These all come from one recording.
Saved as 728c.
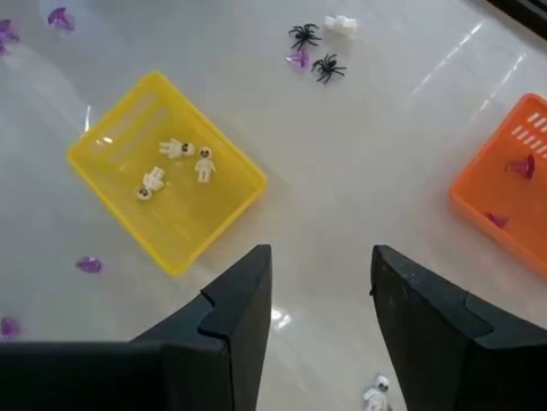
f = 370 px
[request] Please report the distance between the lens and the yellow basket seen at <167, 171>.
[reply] Close to 0.374m.
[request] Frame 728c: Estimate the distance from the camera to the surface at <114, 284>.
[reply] The camera is 0.368m from the surface at <114, 284>.
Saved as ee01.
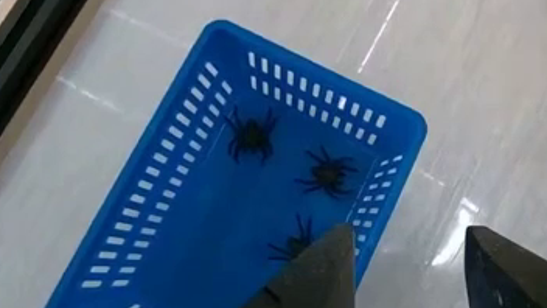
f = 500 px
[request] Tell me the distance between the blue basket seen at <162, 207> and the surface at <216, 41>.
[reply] It's about 0.089m.
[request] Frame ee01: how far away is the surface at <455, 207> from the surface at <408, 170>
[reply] 0.070m
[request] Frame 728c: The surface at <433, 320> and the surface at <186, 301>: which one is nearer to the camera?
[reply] The surface at <433, 320> sits closer.
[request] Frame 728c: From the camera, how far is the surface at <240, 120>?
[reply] It's 0.379m away.
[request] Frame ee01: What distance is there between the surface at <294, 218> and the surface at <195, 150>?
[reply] approx 0.063m
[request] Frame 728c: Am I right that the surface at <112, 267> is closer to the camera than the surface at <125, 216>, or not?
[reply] no
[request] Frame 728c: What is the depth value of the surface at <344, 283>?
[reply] It's about 0.339m away.
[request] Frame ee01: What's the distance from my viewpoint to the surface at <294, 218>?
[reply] Approximately 0.274m.
